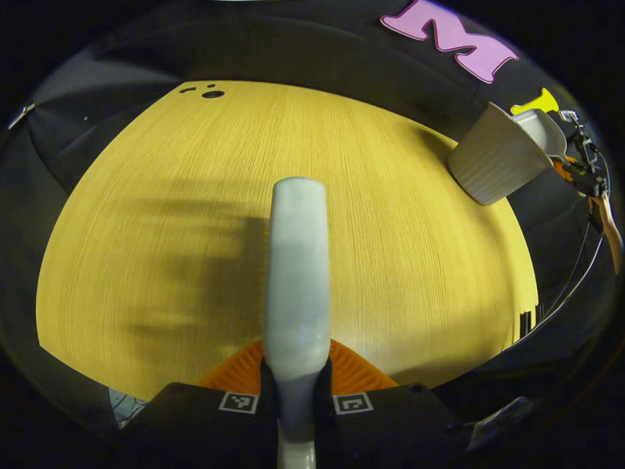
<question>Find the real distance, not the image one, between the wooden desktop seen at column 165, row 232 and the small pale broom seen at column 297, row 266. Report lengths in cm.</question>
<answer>Around 17.0 centimetres.</answer>
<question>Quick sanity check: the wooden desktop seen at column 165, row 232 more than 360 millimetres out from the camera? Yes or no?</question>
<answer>no</answer>
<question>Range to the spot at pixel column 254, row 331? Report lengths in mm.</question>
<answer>175 millimetres from the camera.</answer>
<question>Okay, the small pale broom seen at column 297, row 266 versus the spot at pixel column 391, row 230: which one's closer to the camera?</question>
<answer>The small pale broom seen at column 297, row 266 is in front.</answer>
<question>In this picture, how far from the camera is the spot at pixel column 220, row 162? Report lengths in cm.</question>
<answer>Somewhere near 25.2 centimetres.</answer>
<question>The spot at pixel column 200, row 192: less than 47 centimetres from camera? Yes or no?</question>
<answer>yes</answer>
